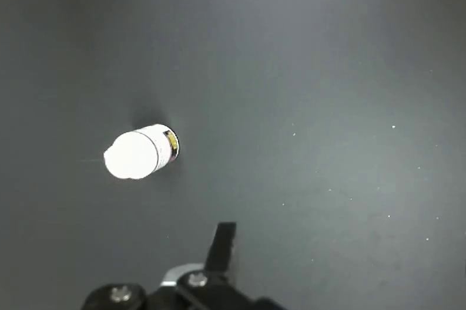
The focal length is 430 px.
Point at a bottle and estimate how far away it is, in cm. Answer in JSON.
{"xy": [143, 151], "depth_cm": 51.2}
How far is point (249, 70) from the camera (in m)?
0.535
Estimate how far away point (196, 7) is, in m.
0.525
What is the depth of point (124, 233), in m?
0.640
